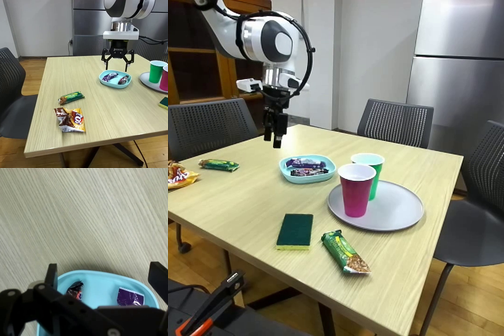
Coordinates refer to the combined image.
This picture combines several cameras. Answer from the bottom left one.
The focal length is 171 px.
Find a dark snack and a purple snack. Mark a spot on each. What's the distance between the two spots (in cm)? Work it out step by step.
Dark snack: pixel (75, 290), depth ≈ 27.9 cm
Purple snack: pixel (130, 296), depth ≈ 27.4 cm
Gap across the image ≈ 8.8 cm
Depth gap = 27.9 − 27.4 = 0.5 cm
Total distance = √(gap across the image² + depth gap²) = √(8.8² + 0.5²) = 8.8 cm
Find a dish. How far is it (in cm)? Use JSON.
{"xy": [101, 285], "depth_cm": 28.8}
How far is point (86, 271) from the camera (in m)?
0.266
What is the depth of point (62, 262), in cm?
28.6
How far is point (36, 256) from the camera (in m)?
0.286
